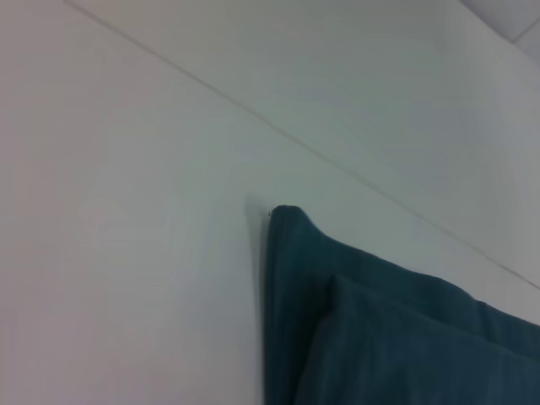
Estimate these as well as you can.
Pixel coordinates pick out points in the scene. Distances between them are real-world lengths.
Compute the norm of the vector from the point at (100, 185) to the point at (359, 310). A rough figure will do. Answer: approx 13 cm
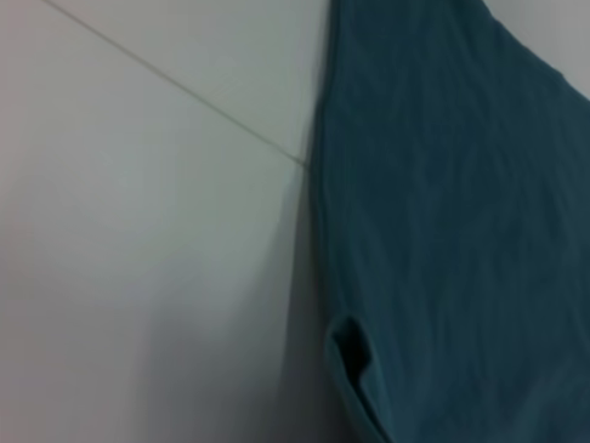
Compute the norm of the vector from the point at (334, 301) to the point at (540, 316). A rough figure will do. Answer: approx 19 cm
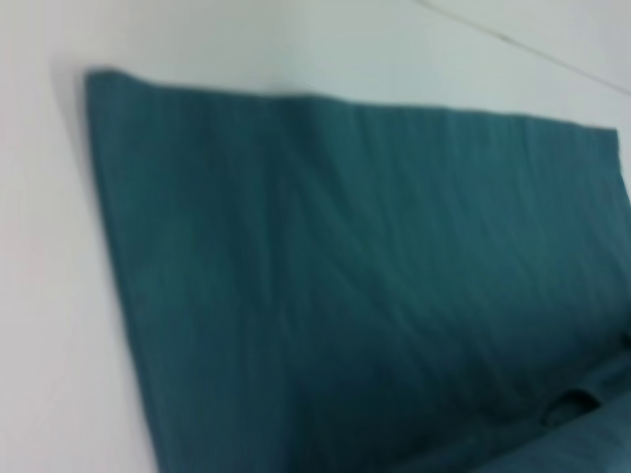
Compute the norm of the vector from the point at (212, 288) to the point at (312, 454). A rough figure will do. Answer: approx 10 cm
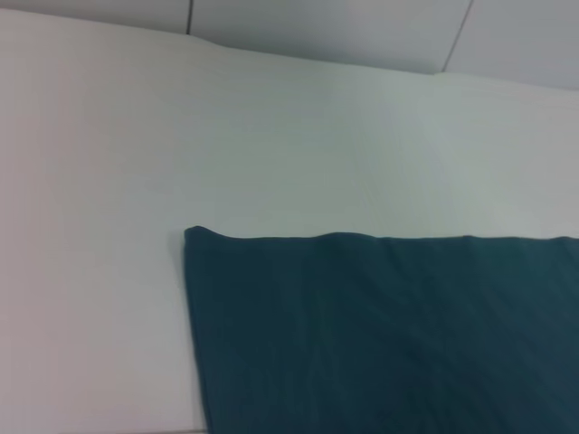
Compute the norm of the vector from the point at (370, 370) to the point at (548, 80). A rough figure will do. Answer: approx 73 cm
